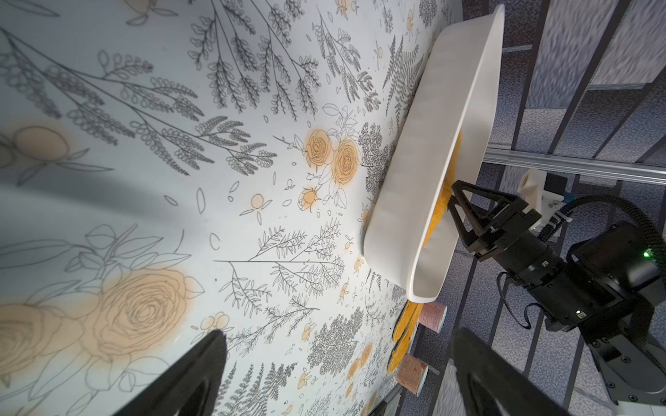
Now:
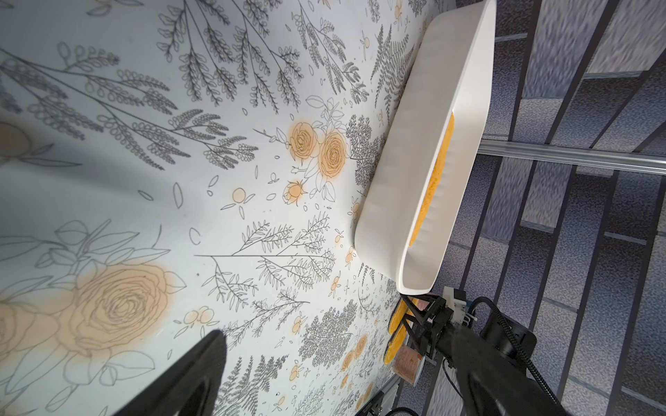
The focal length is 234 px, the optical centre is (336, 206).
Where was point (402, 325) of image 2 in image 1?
[405, 333]
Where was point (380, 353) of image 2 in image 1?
[384, 361]
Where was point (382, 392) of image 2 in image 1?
[385, 402]
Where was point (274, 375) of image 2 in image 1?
[283, 383]
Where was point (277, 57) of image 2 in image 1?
[297, 66]
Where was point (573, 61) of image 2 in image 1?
[577, 72]
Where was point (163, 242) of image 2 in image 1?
[185, 247]
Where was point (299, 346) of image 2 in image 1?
[308, 354]
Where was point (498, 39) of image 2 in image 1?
[504, 50]
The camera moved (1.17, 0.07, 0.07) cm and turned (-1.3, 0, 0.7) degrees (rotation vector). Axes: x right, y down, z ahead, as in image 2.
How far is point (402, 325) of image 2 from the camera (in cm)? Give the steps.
Match in image 1: (405, 333)
Lens distortion: small, but non-square pixels can throw off triangulation
Estimated depth ≈ 57.5 cm
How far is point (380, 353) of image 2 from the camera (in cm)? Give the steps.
Match in image 1: (384, 361)
Lens distortion: small, but non-square pixels can throw off triangulation
Estimated depth ≈ 50.8 cm
